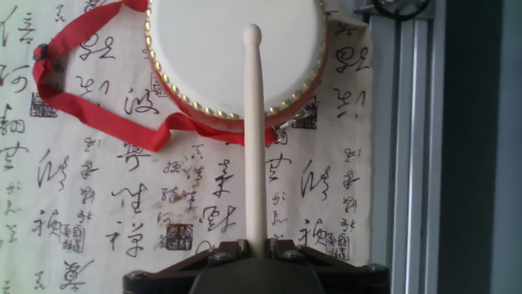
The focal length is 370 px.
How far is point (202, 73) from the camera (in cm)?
32.3
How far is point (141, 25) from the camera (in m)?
0.44
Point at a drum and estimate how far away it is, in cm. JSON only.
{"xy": [194, 28], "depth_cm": 32.2}
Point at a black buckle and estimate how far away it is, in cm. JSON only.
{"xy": [42, 46], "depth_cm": 41.8}
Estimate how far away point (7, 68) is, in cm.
43.1
